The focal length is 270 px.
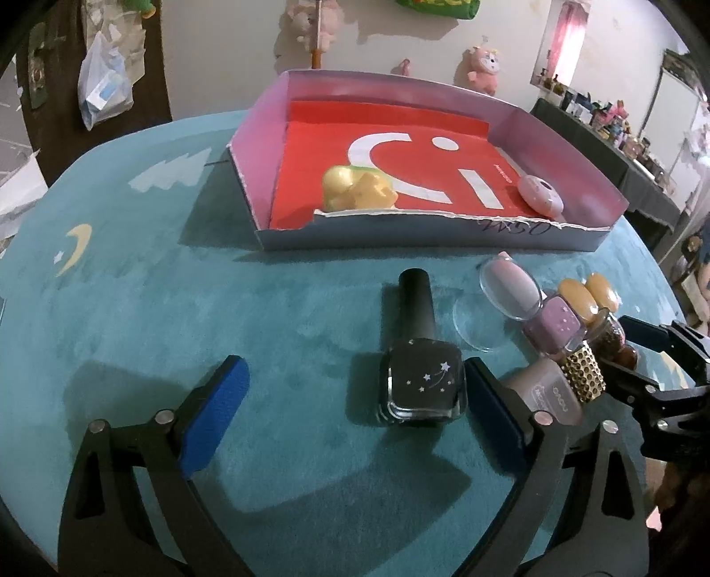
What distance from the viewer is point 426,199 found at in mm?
200

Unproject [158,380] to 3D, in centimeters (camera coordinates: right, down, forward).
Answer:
(-9.4, 4.7, 10.2)

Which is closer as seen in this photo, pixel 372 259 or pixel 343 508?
pixel 343 508

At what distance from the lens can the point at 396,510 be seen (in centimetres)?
8.1

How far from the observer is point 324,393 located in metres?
0.111

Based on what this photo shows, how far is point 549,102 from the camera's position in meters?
0.923

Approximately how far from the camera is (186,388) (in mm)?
103

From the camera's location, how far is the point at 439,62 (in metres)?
0.878

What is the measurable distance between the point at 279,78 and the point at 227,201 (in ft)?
0.451

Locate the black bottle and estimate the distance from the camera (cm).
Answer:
(422,377), 10.1 cm

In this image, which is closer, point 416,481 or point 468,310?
point 416,481

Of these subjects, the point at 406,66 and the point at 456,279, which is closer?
the point at 456,279

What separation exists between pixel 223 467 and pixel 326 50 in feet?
3.802

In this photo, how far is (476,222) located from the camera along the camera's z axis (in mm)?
136

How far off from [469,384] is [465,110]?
33.6cm

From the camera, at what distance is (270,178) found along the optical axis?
17.7 centimetres

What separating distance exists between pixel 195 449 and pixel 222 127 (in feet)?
1.141

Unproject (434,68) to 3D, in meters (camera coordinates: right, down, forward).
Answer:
(0.366, -0.959, 0.906)
